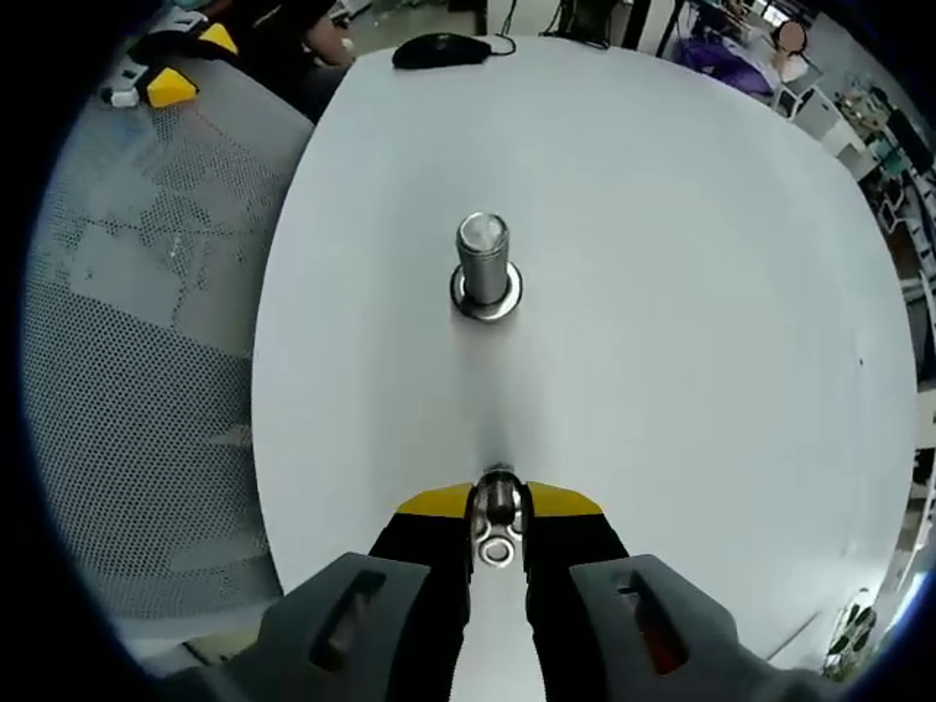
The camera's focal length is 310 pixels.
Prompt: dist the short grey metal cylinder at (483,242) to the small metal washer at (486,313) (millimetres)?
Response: 51 mm.

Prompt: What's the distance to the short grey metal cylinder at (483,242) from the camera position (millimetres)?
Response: 104 mm.

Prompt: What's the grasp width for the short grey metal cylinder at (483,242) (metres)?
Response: 0.018 m.

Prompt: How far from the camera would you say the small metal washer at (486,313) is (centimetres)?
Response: 15.2 cm.

